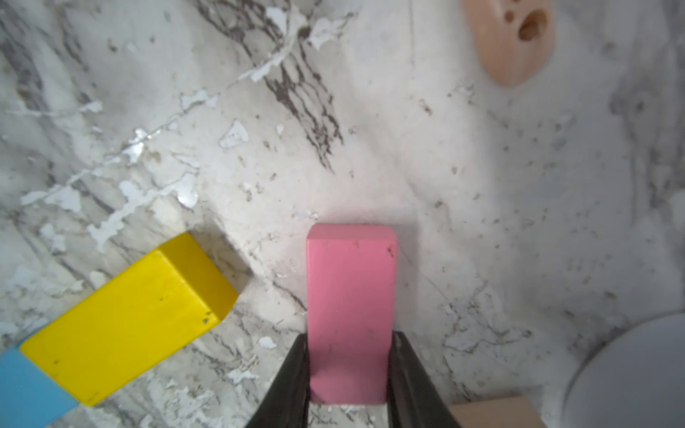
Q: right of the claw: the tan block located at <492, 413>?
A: Yes.
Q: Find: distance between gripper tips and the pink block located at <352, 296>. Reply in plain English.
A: The pink block located at <352, 296> sits 30 millimeters from the gripper's fingertips.
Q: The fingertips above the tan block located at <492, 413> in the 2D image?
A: Yes.
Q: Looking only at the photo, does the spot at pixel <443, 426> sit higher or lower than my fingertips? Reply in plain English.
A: In the photo, the spot at pixel <443, 426> appears lower than the fingertips.
